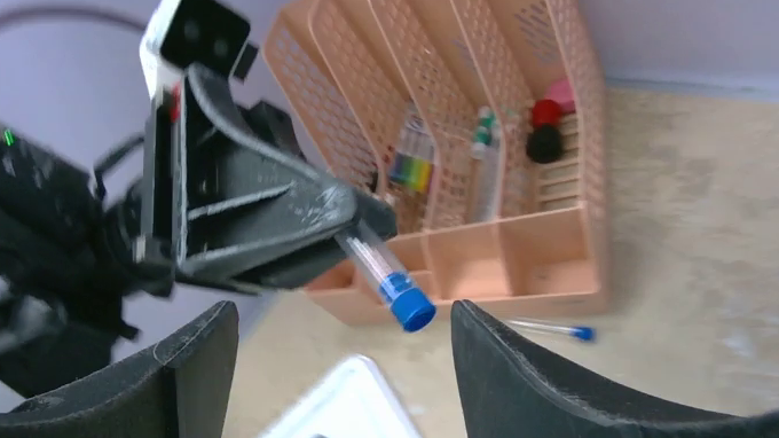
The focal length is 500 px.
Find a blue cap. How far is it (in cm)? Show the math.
Position in the image: (412, 309)
Edges: (402, 294), (425, 326)
Span in pixels = √((425 − 402)² + (326 − 294)²) = 39 px
Physical span ≈ 1.3 cm
Depth = focal length × physical span ÷ span in pixels = 500 × 1.3 ÷ 39 = 16.7 cm
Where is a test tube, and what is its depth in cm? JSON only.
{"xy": [382, 268], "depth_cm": 17.1}
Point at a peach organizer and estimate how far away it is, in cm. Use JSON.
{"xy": [446, 44], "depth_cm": 60.5}
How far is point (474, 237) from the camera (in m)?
0.521
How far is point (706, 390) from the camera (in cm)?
39.1
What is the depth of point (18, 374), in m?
0.293
